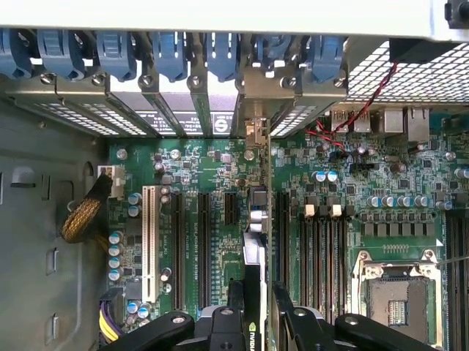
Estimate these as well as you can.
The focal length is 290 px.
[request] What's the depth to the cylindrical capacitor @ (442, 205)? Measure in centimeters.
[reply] 23.8 cm
